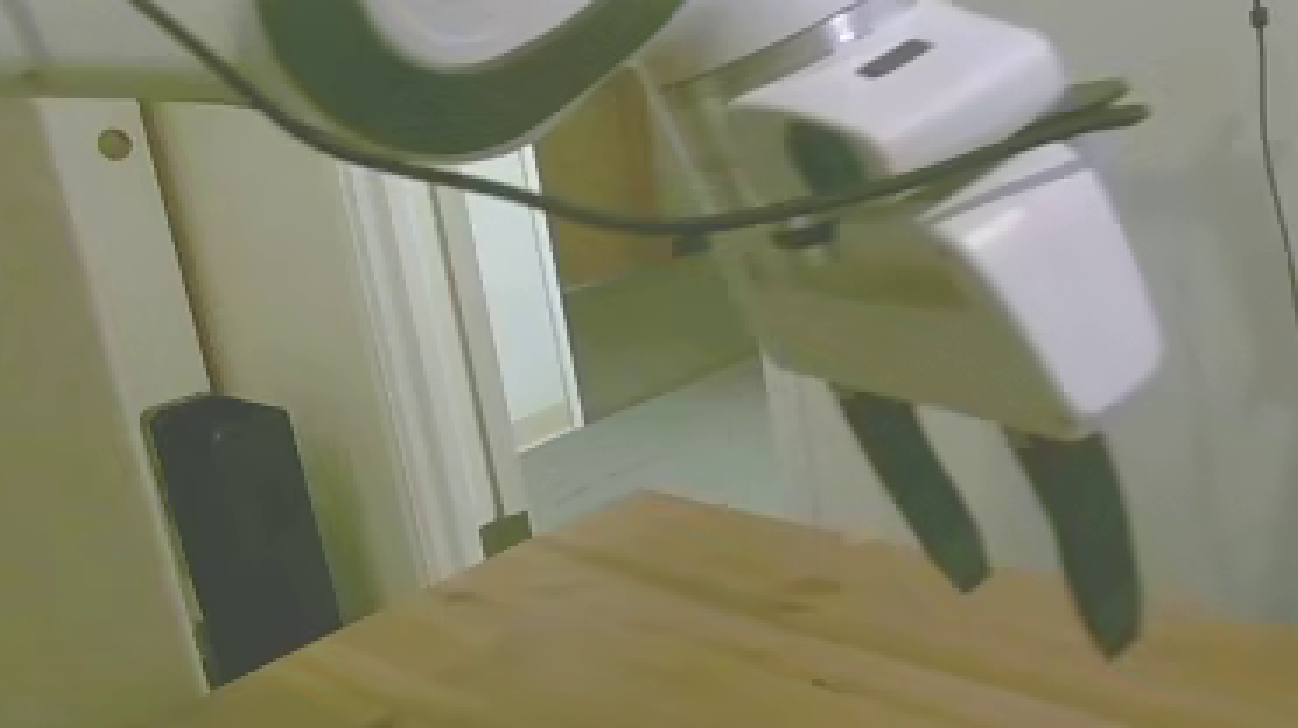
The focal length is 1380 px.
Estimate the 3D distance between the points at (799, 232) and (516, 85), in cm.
10.9
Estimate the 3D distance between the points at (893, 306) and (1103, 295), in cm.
7.7
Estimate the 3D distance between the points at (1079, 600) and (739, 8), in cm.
21.6
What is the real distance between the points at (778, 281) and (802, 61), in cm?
11.7
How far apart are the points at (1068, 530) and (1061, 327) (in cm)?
9.0
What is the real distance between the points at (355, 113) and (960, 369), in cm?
18.5
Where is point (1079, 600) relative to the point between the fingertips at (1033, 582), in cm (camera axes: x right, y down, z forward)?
0.8, -0.3, -4.8
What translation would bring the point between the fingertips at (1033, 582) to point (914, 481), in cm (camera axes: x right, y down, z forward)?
-4.2, -3.5, 1.9
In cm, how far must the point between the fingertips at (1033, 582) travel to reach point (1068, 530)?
7.1
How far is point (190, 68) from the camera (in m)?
0.434
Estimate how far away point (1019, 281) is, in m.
0.364
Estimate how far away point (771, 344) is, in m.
0.530
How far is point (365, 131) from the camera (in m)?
0.362
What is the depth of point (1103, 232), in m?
0.376
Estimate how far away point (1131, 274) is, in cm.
38.1
